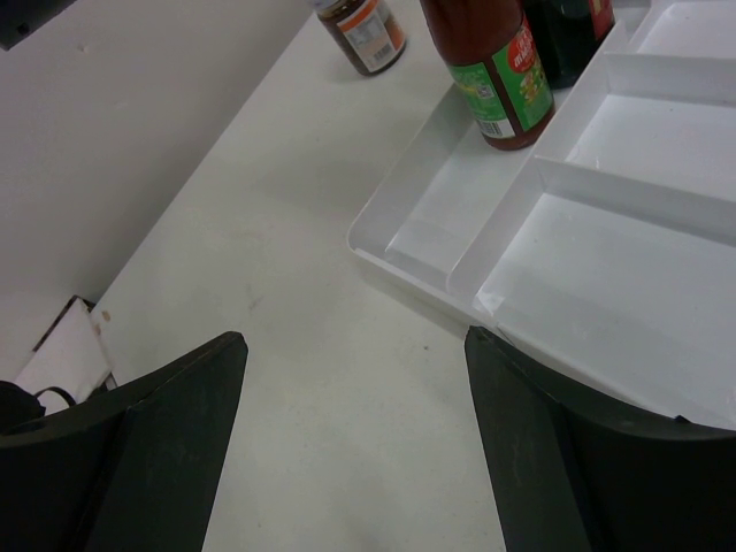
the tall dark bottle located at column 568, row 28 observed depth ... 28.5 centimeters.
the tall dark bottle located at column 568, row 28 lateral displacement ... 13.3 centimeters right.
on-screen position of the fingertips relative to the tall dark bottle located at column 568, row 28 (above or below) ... Below.
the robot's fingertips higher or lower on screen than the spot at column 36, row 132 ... Lower.
